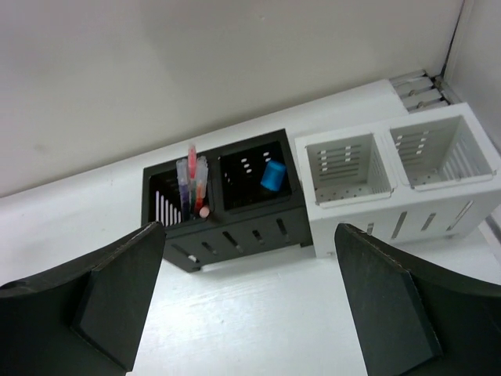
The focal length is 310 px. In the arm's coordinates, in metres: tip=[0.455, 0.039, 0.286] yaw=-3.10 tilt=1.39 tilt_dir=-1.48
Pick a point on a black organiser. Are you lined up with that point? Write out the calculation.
Black organiser: pixel (253, 219)
Spot straight below the gripper: (305, 313)
Offset right in the image ≈ -0.036 m
Offset up in the image ≈ 0.077 m
Image right, in the arm's axes = (cos(yaw), sin(yaw)) = (cos(-3.10), sin(-3.10)) = (-0.999, -0.042)
Image up, in the arm's axes = (-sin(yaw), cos(yaw)) = (0.042, -0.999)
Move = offset right × image right + offset up × image up = -0.036 × (-0.999, -0.042) + 0.077 × (0.042, -0.999) = (0.039, -0.075) m
Target = tip + move = (0.455, 0.039) + (0.039, -0.075) = (0.494, -0.036) m
Distance to move = √(0.039² + (-0.075)²) = 0.085 m
Lined up (within 0.02 m)? 0.085 ≥ 0.02, so no
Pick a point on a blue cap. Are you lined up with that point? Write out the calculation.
Blue cap: pixel (275, 170)
Spot straight below the gripper: (305, 313)
Offset right in the image ≈ -0.012 m
Offset up in the image ≈ 0.149 m
Image right, in the arm's axes = (cos(yaw), sin(yaw)) = (cos(-3.10), sin(-3.10)) = (-0.999, -0.042)
Image up, in the arm's axes = (-sin(yaw), cos(yaw)) = (0.042, -0.999)
Move = offset right × image right + offset up × image up = -0.012 × (-0.999, -0.042) + 0.149 × (0.042, -0.999) = (0.018, -0.148) m
Target = tip + move = (0.455, 0.039) + (0.018, -0.148) = (0.473, -0.109) m
Distance to move = √(0.018² + (-0.148)²) = 0.149 m
Lined up (within 0.02 m)? 0.149 ≥ 0.02, so no
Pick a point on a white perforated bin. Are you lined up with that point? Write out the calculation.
White perforated bin: pixel (368, 174)
Spot straight below the gripper: (305, 313)
Offset right in the image ≈ 0.100 m
Offset up in the image ≈ 0.158 m
Image right, in the arm's axes = (cos(yaw), sin(yaw)) = (cos(-3.10), sin(-3.10)) = (-0.999, -0.042)
Image up, in the arm's axes = (-sin(yaw), cos(yaw)) = (0.042, -0.999)
Move = offset right × image right + offset up × image up = 0.100 × (-0.999, -0.042) + 0.158 × (0.042, -0.999) = (-0.093, -0.162) m
Target = tip + move = (0.455, 0.039) + (-0.093, -0.162) = (0.362, -0.123) m
Distance to move = √((-0.093)² + (-0.162)²) = 0.187 m
Lined up (within 0.02 m)? 0.187 ≥ 0.02, so no
